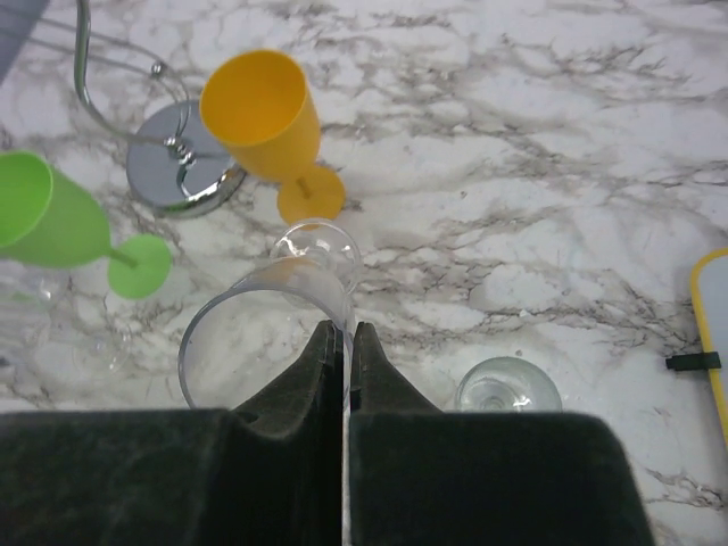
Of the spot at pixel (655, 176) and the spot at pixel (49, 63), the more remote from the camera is the spot at pixel (49, 63).
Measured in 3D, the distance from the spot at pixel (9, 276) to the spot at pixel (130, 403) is 227 millimetres.
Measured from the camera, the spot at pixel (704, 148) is 432 millimetres away.
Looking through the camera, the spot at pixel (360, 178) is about 479 millimetres away.
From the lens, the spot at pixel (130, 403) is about 445 millimetres away.
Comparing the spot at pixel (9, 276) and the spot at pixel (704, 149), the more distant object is the spot at pixel (9, 276).
